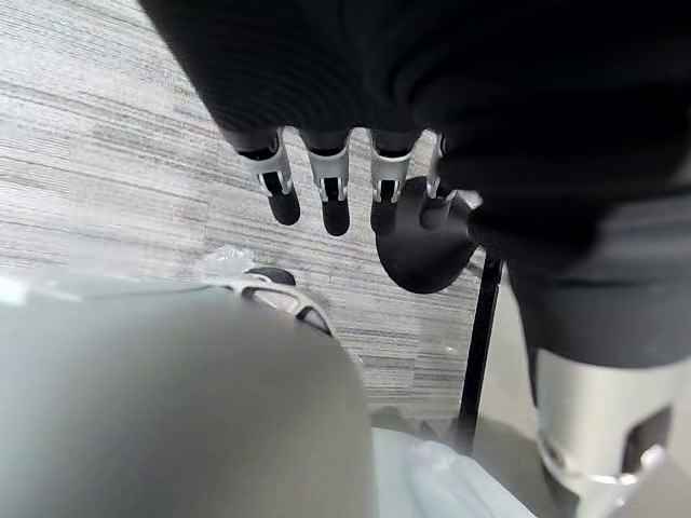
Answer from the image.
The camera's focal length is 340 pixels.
Operator: Tell me if the point at [468, 466] is nearer to the camera than 7.4 inches. Yes or no?
Robot: no
Operator: Taking depth into account, what's the distance between the point at [312, 212] and the point at [275, 54]? Give it in inches.
Robot: 22.9
Operator: Given the point at [489, 491] and the point at [192, 43], return the one farther from the camera.
Robot: point at [489, 491]
Operator: Quick one: depth of the point at [275, 54]? Give it in inches.
Robot: 2.6
